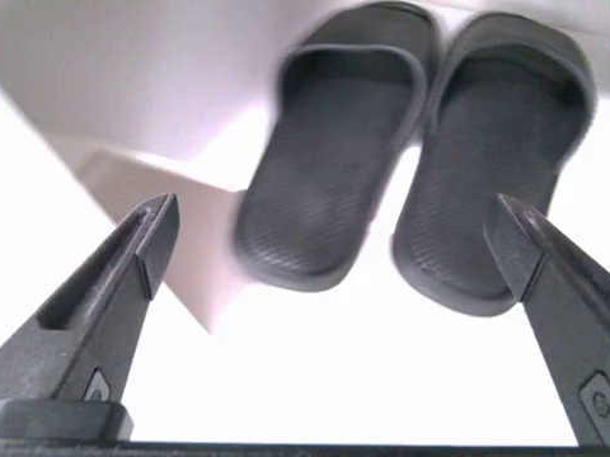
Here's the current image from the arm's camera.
Need depth of the slippers seen at column 464, row 178 from the camera. I need it in m. Format: JSON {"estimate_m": 0.251}
Tell me if point column 93, row 334 is farther away than point column 163, row 239. Format: JSON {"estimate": false}
From this vantage point, how far off is point column 453, row 165 in m? Format: JSON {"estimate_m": 0.256}
Find the distance between point column 81, row 384 and the camera. I need it in m. Format: JSON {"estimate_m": 0.075}
Distance from camera: which is greater, point column 320, row 150 or point column 449, row 287? Format: JSON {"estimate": "point column 320, row 150"}
Give me the range from the camera to point column 453, row 173. I need it in m. Format: JSON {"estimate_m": 0.254}
